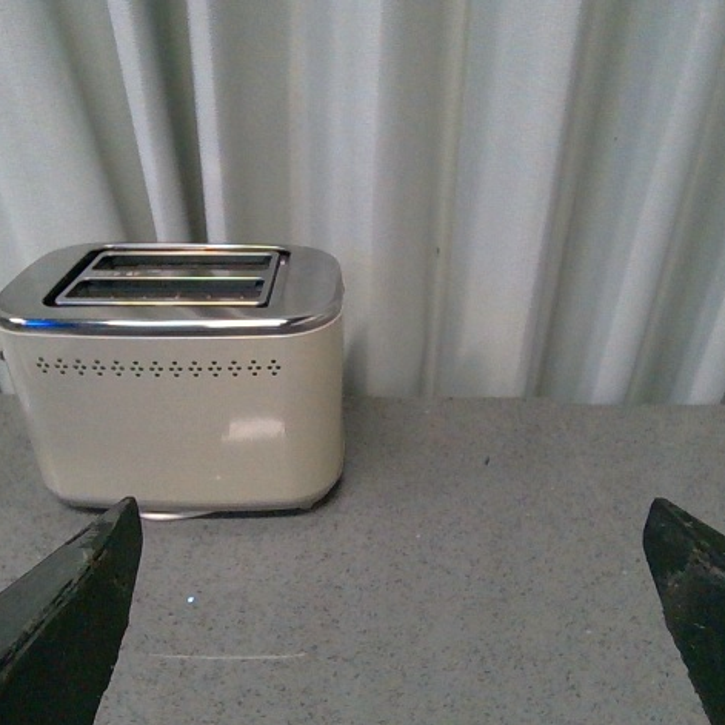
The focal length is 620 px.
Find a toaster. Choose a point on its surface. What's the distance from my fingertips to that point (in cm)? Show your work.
Where the fingertips would meet: pixel (378, 514), depth ≈ 10.0 cm
Toaster: pixel (177, 368), depth ≈ 42.1 cm
Forward = object depth - fingertip depth = 42.1 - 10.0 = 32.1 cm
Right of the fingertips ≈ -11.2 cm
Down from the fingertips ≈ -2.8 cm
Distance = sqrt(forward^2 + right^2 + down^2) = sqrt(32.1^2 + (-11.2)^2 + (-2.8)^2) = 34.1 cm
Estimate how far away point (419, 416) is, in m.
0.635
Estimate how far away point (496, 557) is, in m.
0.464
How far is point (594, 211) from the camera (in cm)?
60.0
